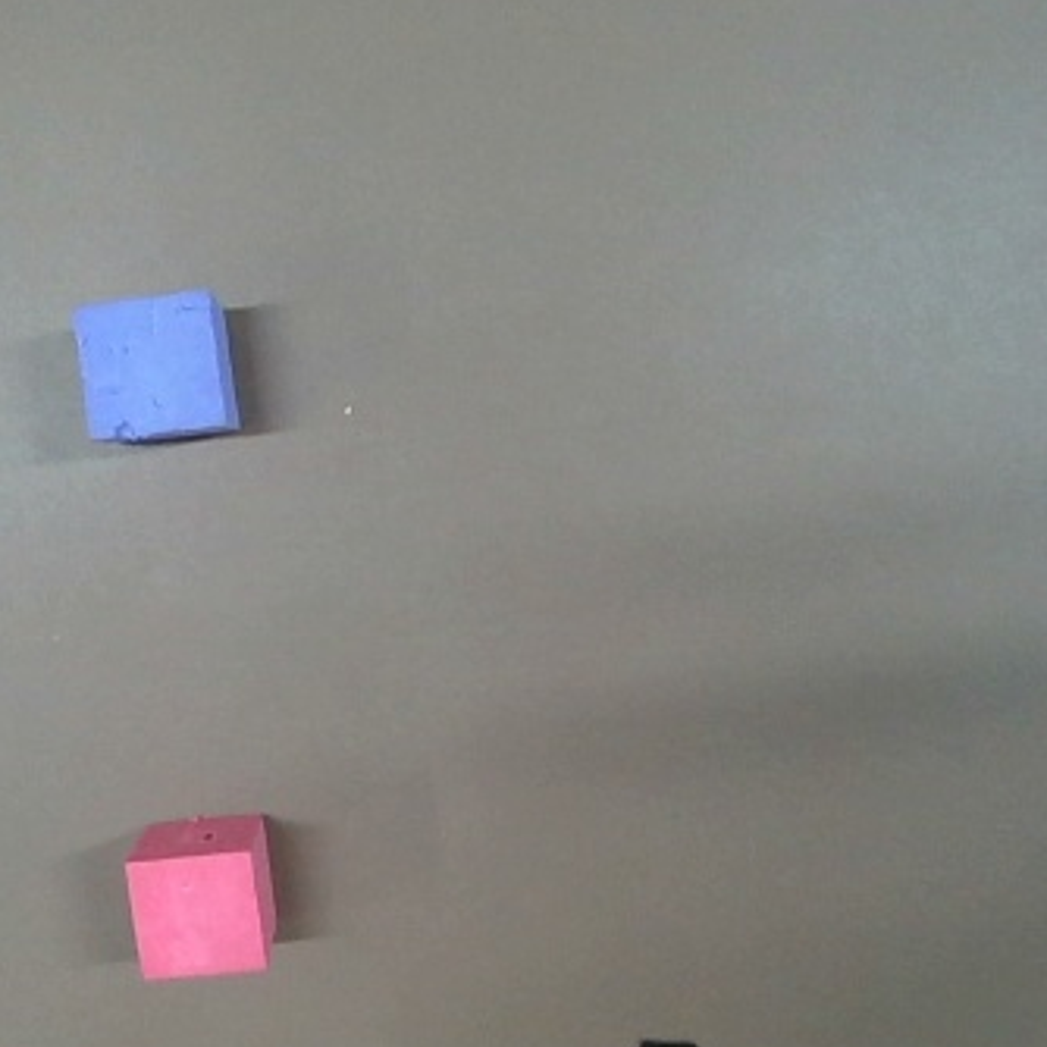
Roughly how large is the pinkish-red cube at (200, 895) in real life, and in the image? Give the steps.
True size ≈ 7.6 cm
Opposite edges: (193, 820), (209, 976)
Apparent size = √((209 − 193)² + (976 − 820)²) = 157 px
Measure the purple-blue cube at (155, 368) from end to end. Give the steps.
True size ≈ 6.8 cm
Opposite edges: (78, 378), (234, 359)
Apparent size = √((234 − 78)² + (378 − 359)²) = 157 px
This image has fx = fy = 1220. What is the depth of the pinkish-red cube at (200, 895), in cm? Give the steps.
Distance = focal length × true size ÷ apparent size = 1220 × 7.6 ÷ 157 = 59.1 cm
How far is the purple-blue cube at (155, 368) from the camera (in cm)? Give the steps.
Distance = focal length × true size ÷ apparent size = 1220 × 6.8 ÷ 157 = 52.8 cm
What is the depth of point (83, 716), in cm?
61.4
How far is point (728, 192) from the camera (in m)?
0.570
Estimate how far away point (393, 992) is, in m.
0.632
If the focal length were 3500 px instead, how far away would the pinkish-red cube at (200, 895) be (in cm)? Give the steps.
Distance = focal length × true size ÷ apparent size = 3500 × 7.6 ÷ 157 = 169.4 cm
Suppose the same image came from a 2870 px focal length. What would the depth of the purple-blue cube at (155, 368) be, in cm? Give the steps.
Distance = focal length × true size ÷ apparent size = 2870 × 6.8 ÷ 157 = 124.3 cm
